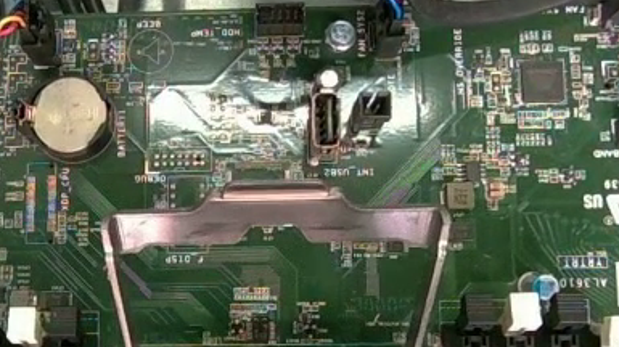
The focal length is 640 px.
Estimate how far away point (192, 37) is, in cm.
17.0
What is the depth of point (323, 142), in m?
0.155
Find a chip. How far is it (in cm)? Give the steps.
Location: (544, 87)
Edges: (521, 81), (565, 81)
Span in pixels = 565 - 521 = 44 px
Actual span ≈ 1.1 cm
Depth = focal length * actual span / span in pixels = 640 * 1.1 / 44 = 16.0 cm
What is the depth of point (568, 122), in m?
0.163
